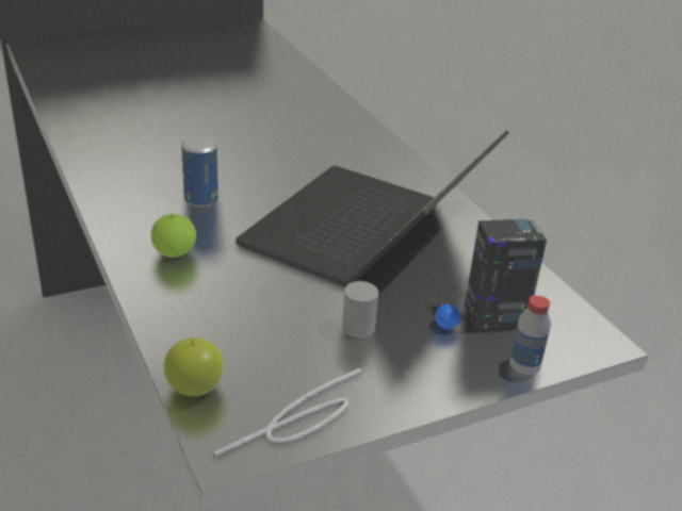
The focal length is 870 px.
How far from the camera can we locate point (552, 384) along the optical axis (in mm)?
1291

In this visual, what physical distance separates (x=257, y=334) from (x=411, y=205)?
18.90 inches

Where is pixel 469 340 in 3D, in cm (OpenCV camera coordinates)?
(20.1, 13.3, 136.8)

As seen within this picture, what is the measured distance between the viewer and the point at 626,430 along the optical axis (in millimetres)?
2431

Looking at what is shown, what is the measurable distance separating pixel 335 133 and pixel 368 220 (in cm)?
39.8

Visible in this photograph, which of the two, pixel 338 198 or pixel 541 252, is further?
pixel 338 198

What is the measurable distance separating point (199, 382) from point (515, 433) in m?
1.418

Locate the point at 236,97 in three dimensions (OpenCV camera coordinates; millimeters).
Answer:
(-252, -379, 2094)

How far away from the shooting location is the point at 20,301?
9.058 ft

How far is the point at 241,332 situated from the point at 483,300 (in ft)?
1.243

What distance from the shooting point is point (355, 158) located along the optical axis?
1.865 metres

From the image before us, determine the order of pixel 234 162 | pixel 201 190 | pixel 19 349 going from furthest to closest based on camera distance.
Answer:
pixel 19 349, pixel 234 162, pixel 201 190

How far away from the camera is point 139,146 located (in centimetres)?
185.3

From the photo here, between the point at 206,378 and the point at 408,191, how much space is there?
27.37 inches

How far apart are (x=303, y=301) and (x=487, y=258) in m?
0.312

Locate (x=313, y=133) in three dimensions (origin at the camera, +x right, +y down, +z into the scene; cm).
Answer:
(-6.1, -27.3, 195.3)

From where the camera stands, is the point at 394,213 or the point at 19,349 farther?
the point at 19,349

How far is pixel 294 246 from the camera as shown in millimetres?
1541

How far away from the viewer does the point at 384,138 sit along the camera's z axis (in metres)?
1.951

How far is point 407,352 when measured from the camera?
133.3cm

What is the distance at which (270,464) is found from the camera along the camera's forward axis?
1129mm

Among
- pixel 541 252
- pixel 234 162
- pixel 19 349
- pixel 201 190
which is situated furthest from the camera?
pixel 19 349
